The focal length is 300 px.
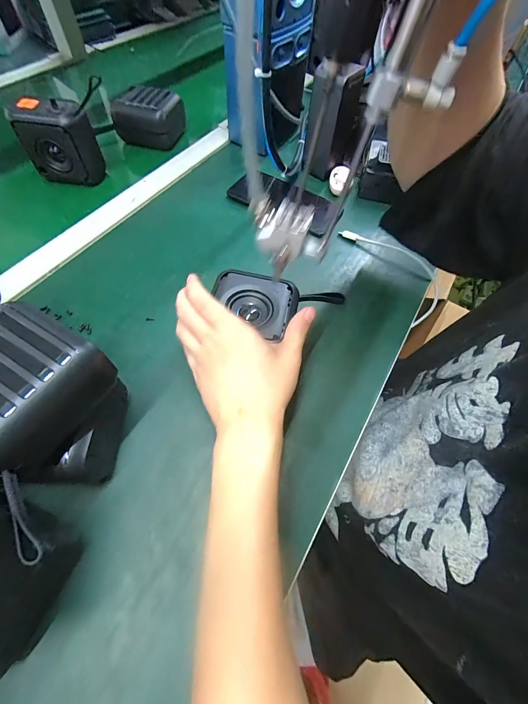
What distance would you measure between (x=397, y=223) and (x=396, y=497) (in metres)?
0.28

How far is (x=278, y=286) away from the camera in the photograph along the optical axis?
0.30 m

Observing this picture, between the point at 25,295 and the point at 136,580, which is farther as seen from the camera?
the point at 25,295

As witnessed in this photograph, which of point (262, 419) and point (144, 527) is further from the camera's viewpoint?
point (144, 527)

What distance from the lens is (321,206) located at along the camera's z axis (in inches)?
17.22

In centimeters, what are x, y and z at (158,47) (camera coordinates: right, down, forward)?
(-28.3, -81.5, 81.0)

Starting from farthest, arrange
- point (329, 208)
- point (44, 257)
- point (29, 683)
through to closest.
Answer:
1. point (329, 208)
2. point (44, 257)
3. point (29, 683)

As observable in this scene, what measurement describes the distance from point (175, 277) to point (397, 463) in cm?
31.8

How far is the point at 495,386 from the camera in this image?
208 millimetres

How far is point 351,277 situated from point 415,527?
282 mm

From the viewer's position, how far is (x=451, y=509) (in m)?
0.21

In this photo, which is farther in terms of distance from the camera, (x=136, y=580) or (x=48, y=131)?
(x=48, y=131)

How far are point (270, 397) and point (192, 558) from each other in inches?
5.69

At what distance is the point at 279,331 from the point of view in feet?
0.92

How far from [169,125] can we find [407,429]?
1.788 ft

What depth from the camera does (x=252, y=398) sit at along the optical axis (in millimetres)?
225

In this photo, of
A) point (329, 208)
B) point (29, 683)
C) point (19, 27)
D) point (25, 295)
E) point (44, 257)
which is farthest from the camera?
point (19, 27)

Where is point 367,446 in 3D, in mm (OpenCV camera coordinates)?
(108, 99, 317)

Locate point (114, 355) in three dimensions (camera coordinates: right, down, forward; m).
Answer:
(-0.154, 0.003, 0.311)

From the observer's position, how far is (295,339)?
0.26m

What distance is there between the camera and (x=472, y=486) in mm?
202

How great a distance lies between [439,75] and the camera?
13.5cm

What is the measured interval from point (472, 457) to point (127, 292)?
370mm
